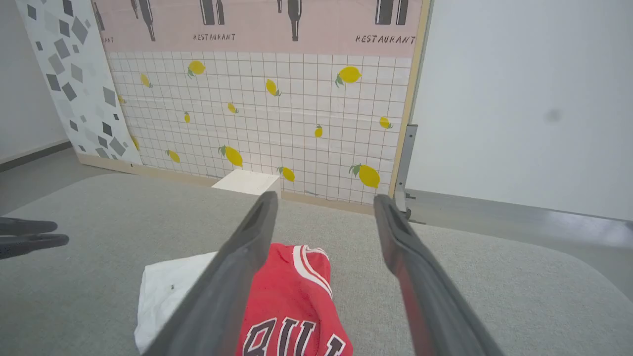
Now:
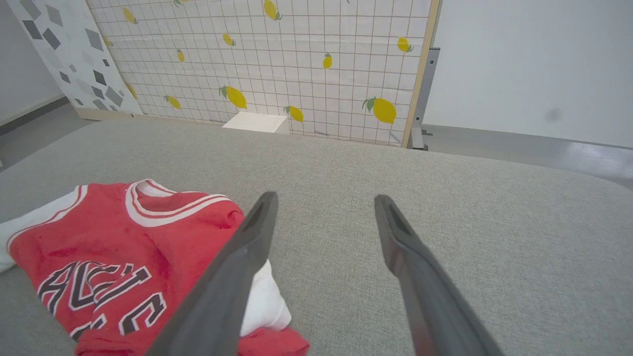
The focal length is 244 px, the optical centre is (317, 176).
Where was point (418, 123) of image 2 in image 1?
[401, 187]
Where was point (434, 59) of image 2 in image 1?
[413, 134]
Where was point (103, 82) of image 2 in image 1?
[109, 133]
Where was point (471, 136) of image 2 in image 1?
[451, 202]
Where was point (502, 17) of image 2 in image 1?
[469, 103]
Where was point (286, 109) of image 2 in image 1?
[279, 169]
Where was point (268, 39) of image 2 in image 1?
[267, 110]
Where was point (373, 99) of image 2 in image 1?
[358, 165]
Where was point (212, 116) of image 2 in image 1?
[208, 171]
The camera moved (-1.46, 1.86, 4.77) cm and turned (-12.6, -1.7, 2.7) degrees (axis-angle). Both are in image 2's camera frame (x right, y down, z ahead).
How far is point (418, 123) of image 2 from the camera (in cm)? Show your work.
Same point in image 1: (401, 187)
Lens distortion: small
With the camera's turn undone = (401, 187) rotated by (12.6, 1.7, -2.7) degrees = (410, 128)
Shift in x = 410 − 418 = -8 px, too small to triangulate
Depth ≈ 104.0 cm
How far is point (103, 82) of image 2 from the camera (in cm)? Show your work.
Same point in image 1: (109, 133)
Lens distortion: too large to triangulate
Depth ≈ 114.4 cm
